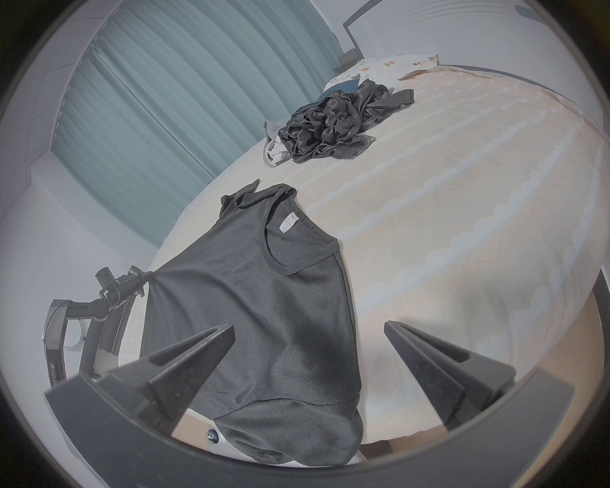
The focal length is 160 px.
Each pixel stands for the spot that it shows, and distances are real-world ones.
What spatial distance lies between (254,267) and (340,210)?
0.137 meters

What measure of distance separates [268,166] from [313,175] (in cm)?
27.0

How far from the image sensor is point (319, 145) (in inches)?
12.98

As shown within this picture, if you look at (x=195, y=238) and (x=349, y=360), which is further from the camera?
(x=195, y=238)

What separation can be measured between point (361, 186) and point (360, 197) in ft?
0.075

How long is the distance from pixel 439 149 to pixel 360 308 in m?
0.238

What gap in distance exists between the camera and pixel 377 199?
18.2cm

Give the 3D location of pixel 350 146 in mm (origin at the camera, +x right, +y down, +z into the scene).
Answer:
(86, -181, 270)

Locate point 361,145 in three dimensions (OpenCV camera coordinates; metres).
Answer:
(0.103, -0.177, 0.259)

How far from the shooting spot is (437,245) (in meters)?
0.117

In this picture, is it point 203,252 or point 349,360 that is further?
point 203,252

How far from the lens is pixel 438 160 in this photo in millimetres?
161

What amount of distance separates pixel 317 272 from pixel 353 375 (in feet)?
0.322

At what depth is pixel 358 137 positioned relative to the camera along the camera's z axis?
274 millimetres

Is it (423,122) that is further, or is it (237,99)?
(237,99)

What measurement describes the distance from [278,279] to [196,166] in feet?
6.100

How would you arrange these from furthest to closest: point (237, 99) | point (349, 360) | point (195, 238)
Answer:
point (237, 99)
point (195, 238)
point (349, 360)

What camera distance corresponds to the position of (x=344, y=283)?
0.144 meters

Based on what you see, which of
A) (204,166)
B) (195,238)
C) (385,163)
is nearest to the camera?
(385,163)

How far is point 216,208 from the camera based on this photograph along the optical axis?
0.561 m

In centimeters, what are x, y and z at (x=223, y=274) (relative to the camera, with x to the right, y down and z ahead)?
(-12.4, 4.6, 23.6)

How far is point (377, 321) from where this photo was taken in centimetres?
11.4

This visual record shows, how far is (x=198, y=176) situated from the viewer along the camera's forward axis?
1.503 meters
